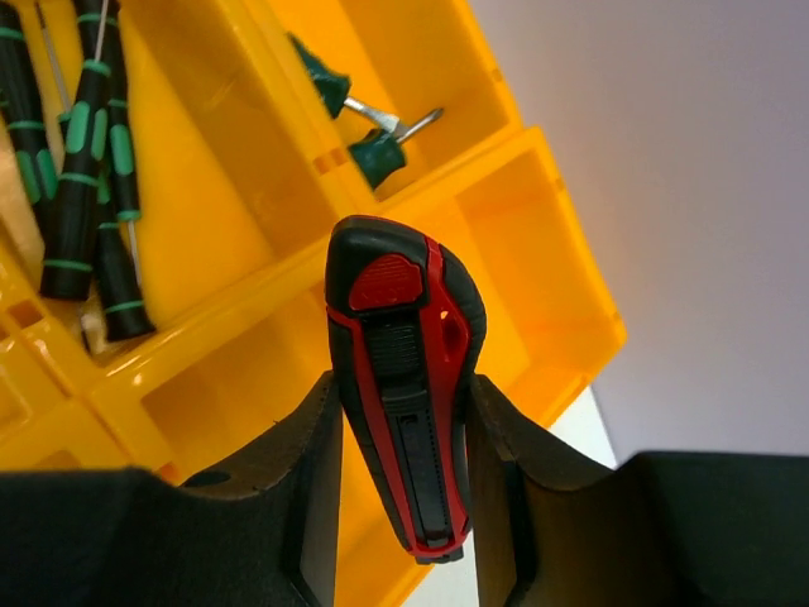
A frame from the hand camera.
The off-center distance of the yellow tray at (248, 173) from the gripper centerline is 0.072 metres left.
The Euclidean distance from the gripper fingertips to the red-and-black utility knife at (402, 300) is 0.045 metres.
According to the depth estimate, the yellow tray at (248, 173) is 0.230 metres from the camera.
